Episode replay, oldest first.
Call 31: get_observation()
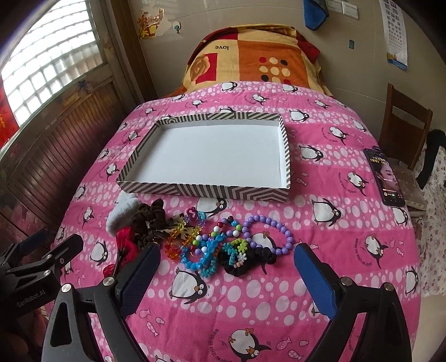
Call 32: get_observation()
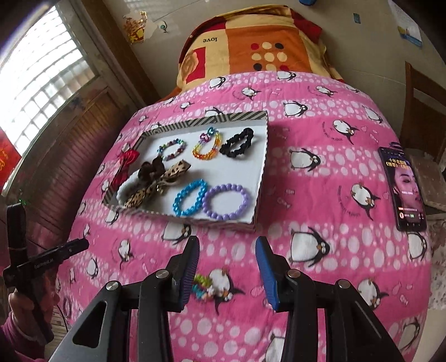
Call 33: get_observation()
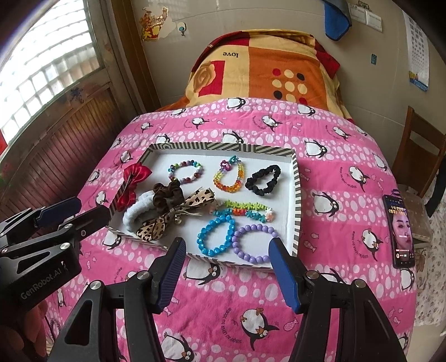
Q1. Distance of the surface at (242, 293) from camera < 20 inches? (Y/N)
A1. Y.

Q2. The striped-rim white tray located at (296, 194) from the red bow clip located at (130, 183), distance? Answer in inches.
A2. Around 11.6 inches.

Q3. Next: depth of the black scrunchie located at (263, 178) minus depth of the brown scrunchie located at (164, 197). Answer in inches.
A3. Around 1.7 inches.

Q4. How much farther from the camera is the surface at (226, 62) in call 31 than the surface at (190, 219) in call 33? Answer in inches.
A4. 8.2 inches.

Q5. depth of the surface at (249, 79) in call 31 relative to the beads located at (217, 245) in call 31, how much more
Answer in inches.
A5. Around 10.2 inches.

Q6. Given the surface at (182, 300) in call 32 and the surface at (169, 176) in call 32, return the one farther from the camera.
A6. The surface at (169, 176) in call 32.

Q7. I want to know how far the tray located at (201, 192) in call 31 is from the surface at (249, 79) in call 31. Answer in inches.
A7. Around 18.0 inches.

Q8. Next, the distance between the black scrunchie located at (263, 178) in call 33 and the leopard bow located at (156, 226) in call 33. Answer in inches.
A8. Around 8.1 inches.

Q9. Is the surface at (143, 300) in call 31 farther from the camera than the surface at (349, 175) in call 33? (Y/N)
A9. N.

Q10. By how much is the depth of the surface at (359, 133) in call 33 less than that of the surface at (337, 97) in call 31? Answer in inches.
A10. 10.5 inches.

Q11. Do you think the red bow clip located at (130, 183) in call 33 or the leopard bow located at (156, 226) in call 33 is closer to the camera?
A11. The leopard bow.

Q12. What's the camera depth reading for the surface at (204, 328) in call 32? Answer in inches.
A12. Around 6.6 inches.

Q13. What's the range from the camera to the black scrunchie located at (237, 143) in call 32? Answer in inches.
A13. Around 12.3 inches.

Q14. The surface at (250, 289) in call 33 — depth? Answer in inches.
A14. Around 8.2 inches.

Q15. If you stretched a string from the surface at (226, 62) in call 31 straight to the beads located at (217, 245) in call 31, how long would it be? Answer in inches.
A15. Around 24.4 inches.

